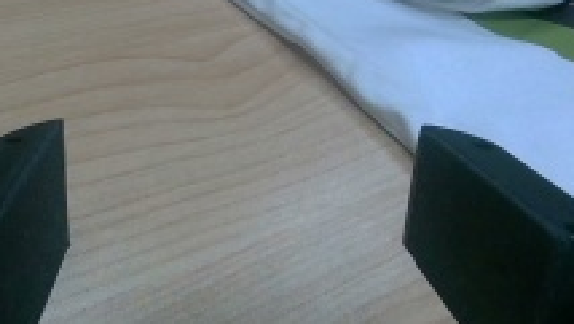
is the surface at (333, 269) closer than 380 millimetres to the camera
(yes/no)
yes

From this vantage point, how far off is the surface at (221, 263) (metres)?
Around 0.145 metres.

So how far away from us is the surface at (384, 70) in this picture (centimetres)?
It's about 20.2 centimetres away.

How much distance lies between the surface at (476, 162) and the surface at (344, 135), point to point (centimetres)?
Around 9.9 centimetres, point to point.

